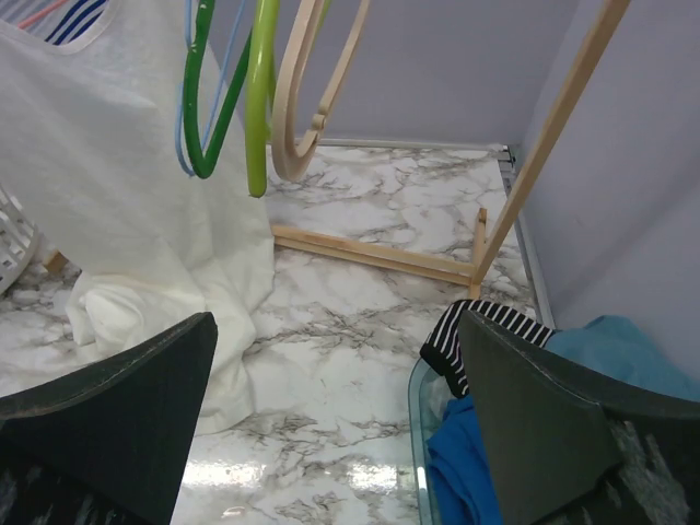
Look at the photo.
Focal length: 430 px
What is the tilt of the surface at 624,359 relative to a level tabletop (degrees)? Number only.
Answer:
16
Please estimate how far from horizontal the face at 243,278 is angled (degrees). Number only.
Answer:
18
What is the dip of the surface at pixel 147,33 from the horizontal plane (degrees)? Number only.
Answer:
69
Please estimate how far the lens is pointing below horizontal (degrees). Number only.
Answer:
55
